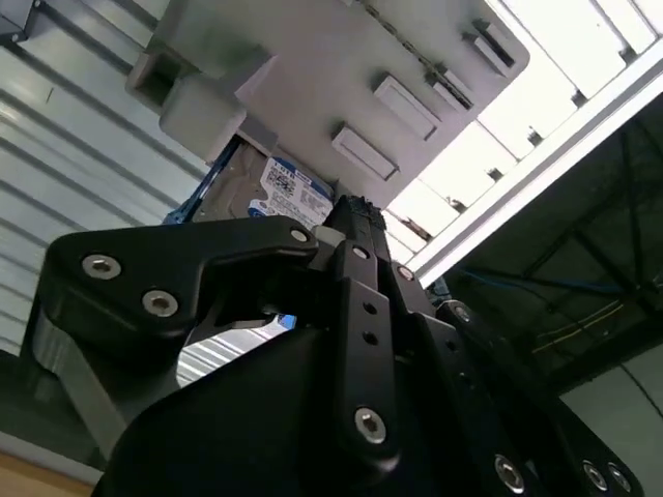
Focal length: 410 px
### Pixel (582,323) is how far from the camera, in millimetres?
1464 millimetres

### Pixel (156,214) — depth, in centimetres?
37.2 centimetres

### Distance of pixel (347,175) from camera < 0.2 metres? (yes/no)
no

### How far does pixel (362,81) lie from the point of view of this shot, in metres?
0.298 metres

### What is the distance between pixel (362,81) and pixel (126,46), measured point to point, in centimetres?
17.3 centimetres

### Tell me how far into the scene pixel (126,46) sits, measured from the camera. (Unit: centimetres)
29.5 centimetres

